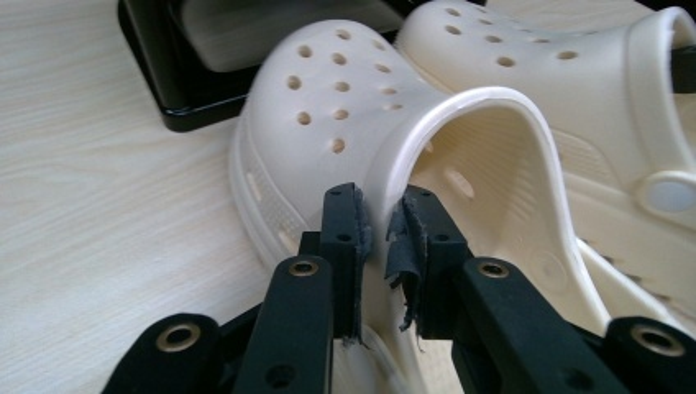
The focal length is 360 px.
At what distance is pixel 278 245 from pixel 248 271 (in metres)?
0.04

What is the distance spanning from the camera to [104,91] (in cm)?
23.0

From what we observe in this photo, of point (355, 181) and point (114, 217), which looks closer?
point (355, 181)

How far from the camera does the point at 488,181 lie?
0.15 meters

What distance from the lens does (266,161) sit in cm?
14.3

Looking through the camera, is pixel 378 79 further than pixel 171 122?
No

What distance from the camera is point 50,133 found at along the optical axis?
0.20 m

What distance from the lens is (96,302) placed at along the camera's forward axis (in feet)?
0.50

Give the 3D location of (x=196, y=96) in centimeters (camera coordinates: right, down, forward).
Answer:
(-9.2, -6.1, 21.6)

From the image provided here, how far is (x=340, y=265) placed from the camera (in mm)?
77

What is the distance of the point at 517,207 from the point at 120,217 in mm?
185

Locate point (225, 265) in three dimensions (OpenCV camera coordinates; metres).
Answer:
(-0.058, 0.033, 0.171)

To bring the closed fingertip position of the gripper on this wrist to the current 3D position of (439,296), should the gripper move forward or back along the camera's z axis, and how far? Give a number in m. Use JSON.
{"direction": "back", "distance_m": 0.035}

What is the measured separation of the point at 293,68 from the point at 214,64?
0.12 meters

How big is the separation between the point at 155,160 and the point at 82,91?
0.08 meters

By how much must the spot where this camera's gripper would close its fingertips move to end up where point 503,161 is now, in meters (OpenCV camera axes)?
(0.047, -0.019, 0.017)

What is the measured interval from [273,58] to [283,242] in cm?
9.2

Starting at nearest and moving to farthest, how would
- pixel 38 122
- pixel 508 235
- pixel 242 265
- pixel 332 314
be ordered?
1. pixel 332 314
2. pixel 508 235
3. pixel 242 265
4. pixel 38 122

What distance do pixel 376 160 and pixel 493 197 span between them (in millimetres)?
73

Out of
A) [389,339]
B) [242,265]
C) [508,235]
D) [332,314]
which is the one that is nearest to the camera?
[332,314]

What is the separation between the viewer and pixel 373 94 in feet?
0.49

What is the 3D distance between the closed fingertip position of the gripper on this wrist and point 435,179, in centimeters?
7.2

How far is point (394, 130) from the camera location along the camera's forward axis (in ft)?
0.32

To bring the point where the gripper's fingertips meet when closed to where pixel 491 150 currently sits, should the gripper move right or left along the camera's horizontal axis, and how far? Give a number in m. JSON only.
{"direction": "right", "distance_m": 0.043}

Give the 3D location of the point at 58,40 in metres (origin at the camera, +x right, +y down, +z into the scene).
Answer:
(-0.208, -0.113, 0.254)

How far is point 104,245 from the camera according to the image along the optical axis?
0.17 meters
